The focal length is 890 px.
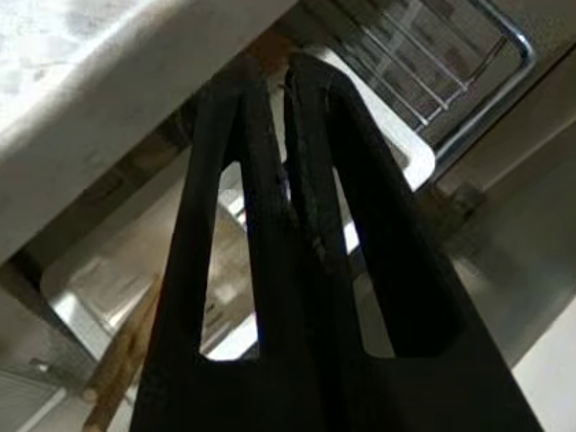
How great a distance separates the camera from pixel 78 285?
39.8 cm

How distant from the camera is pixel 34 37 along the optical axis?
0.127 m

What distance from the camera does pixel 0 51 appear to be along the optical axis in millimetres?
125

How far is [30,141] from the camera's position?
12.7 centimetres
